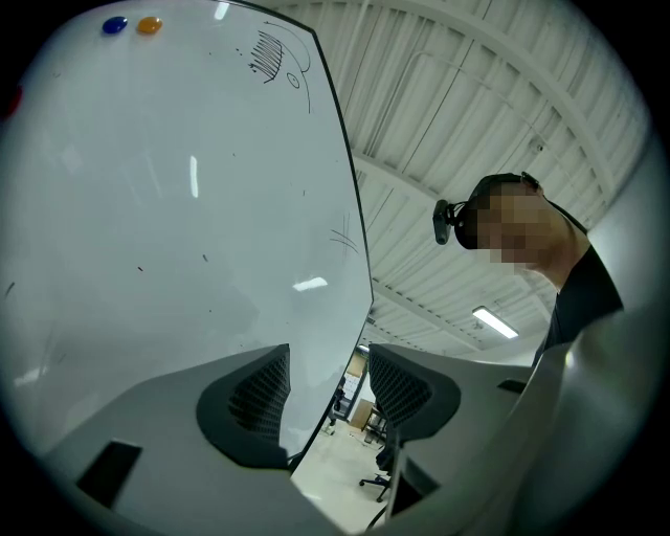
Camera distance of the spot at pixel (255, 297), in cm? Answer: About 23.1 cm from the camera.
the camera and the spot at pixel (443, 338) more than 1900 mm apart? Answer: yes
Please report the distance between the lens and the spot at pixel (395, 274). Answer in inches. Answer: Somewhere near 96.5 in.
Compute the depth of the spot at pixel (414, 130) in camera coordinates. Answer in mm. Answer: 1038 mm.
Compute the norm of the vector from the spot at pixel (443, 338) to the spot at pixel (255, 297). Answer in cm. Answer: roughly 411.9 cm
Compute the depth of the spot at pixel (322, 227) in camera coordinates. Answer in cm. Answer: About 36.8 cm.
